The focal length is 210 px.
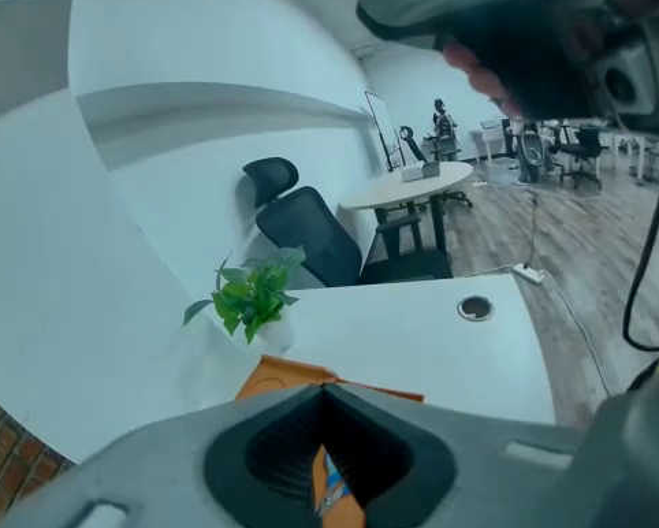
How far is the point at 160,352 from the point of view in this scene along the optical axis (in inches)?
12.22

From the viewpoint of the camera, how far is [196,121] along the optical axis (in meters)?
0.621

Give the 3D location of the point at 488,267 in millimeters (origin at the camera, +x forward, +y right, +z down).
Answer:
(1301, 1165, 3)

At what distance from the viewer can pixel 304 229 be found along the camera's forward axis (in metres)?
0.899

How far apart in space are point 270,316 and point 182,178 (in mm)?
582

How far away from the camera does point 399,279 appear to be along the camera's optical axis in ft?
3.281

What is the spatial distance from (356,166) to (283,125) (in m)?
1.287

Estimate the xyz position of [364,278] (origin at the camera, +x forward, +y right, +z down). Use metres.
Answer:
(1.130, 0.194, 0.078)

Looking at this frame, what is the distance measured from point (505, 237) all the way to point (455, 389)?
1877 mm

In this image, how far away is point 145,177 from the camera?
0.464 metres

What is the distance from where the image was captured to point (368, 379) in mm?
291

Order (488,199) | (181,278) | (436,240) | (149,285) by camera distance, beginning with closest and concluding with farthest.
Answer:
(149,285)
(181,278)
(436,240)
(488,199)

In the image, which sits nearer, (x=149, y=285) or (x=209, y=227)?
(x=149, y=285)

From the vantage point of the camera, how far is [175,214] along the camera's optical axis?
0.548 meters

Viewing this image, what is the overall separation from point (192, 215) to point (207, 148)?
28.7 cm

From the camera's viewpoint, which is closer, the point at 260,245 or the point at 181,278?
the point at 181,278

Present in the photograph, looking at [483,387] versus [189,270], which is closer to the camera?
[483,387]

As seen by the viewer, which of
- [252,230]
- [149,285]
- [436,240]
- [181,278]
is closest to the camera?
[149,285]

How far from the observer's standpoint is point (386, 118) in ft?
9.500

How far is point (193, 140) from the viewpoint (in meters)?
0.613

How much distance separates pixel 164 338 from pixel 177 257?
0.303 metres

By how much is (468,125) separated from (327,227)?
4233mm

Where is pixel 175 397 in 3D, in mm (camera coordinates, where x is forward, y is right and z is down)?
(309, -318, 269)
